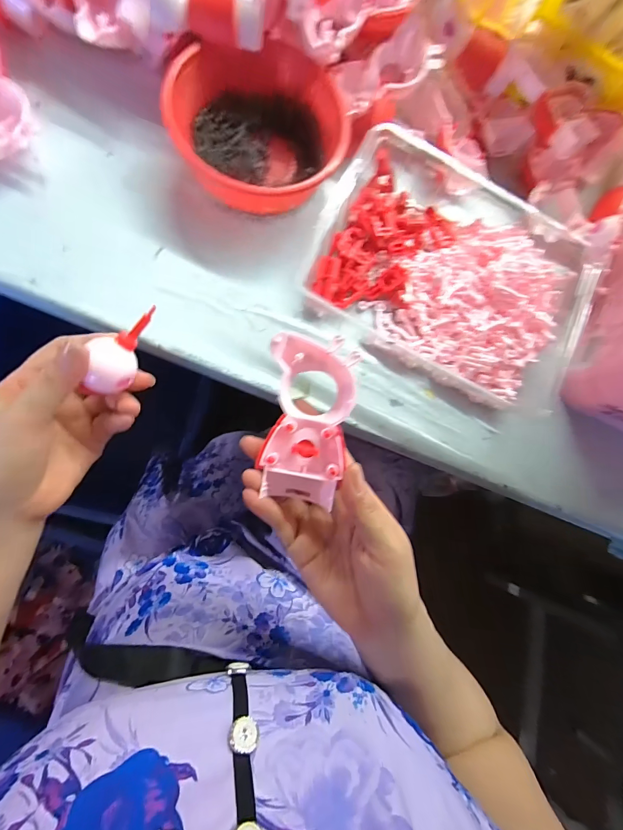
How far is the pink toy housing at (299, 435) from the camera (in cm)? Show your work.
Edge pixels: (315, 342), (296, 498)
True span ≈ 9.9 cm
Span in pixels = √((315 − 296)² + (498 − 342)²) = 157 px
Focal length ≈ 360 px
Distance = focal length × true span / span in pixels = 360 × 9.9 / 157 = 22.7 cm
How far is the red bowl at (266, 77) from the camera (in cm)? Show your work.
Edge pixels: (161, 120), (350, 120)
True span ≈ 15.2 cm
Span in pixels = 350 − 161 = 189 px
Distance = focal length × true span / span in pixels = 360 × 15.2 / 189 = 29.0 cm
